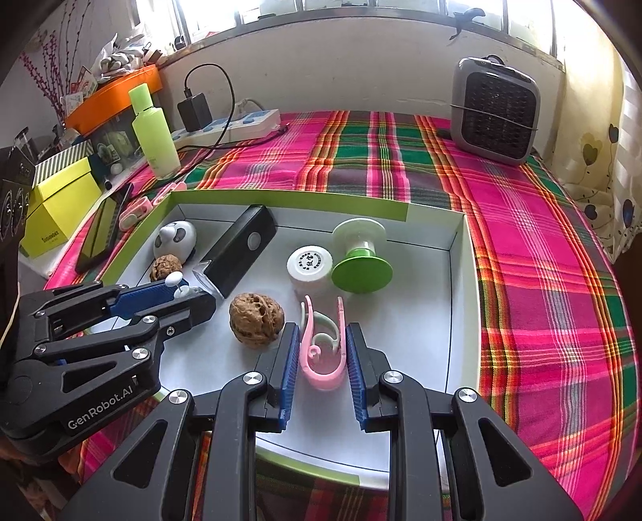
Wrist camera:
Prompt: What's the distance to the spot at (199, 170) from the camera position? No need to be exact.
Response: About 0.28 meters.

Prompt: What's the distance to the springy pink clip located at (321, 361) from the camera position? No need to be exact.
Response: About 0.11 meters.

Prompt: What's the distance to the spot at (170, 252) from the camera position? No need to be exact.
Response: About 0.17 meters.

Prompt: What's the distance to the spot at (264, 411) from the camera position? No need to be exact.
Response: About 0.07 meters.

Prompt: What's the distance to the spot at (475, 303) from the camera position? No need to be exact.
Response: About 0.10 meters.

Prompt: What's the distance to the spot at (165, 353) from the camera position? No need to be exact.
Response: About 0.13 meters.

